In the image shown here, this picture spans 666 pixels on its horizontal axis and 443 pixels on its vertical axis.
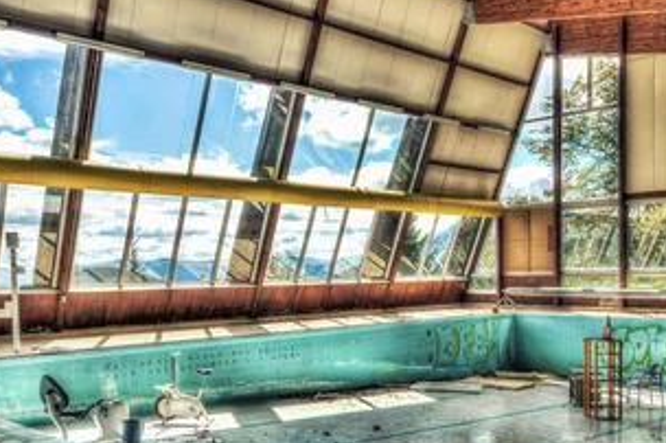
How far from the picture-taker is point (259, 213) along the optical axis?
38.6 feet

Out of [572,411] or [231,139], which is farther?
[231,139]

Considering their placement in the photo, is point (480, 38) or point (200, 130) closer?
point (200, 130)

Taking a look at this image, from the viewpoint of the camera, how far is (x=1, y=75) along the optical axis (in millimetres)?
9172

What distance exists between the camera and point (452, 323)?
12661 millimetres

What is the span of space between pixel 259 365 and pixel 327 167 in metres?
3.70

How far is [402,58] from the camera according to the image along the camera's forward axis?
41.7 feet

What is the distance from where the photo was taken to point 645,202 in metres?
13.4

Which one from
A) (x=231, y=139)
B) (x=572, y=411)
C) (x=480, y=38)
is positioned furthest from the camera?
(x=480, y=38)

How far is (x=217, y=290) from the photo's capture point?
11921 millimetres

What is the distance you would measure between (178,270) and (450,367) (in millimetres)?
4852

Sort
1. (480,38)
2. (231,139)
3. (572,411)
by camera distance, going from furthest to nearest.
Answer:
1. (480,38)
2. (231,139)
3. (572,411)

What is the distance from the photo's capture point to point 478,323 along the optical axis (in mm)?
13092

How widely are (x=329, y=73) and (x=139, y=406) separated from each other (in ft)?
19.1

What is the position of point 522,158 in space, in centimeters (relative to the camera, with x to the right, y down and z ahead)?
(394, -127, 1510)

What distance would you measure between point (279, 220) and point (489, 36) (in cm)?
538

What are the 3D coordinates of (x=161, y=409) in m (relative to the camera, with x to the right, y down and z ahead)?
(-1.85, 2.04, 7.96)

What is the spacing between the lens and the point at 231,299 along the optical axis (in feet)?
39.9

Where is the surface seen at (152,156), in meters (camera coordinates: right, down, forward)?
(-2.44, -0.85, 10.48)

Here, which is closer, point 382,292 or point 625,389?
point 625,389

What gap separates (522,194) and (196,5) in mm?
7853

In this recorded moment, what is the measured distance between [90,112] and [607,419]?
24.7 feet

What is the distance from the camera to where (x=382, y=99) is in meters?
12.7
